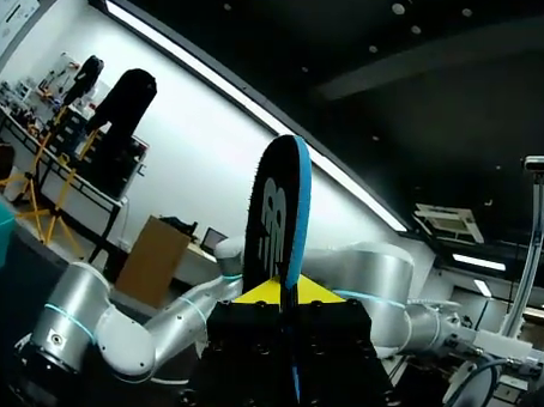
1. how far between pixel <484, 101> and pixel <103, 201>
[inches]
about 170.3 in
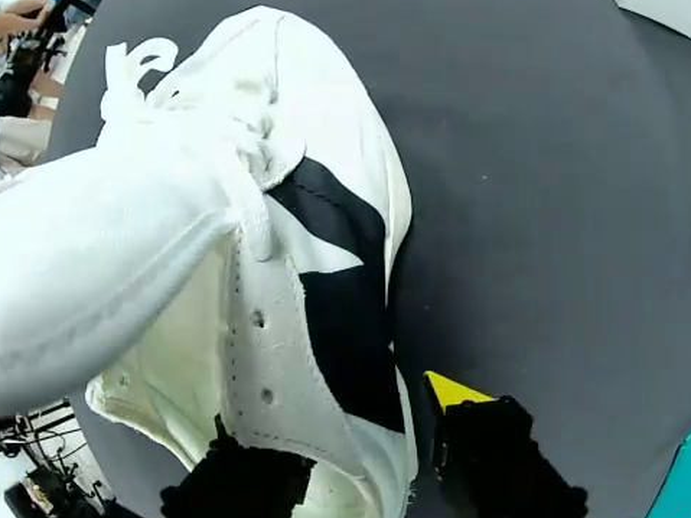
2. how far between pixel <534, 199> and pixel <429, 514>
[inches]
about 8.5 in
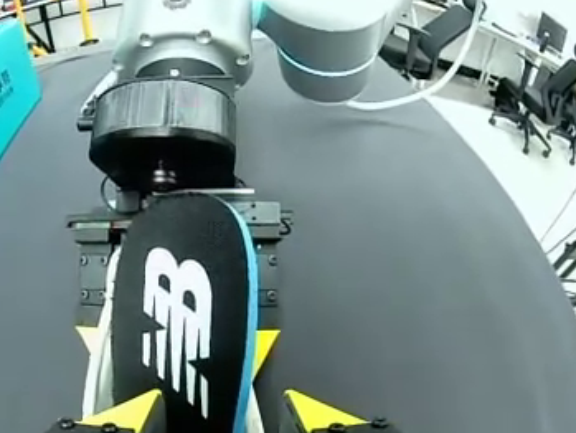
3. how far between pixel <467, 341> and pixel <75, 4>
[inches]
about 129.2 in
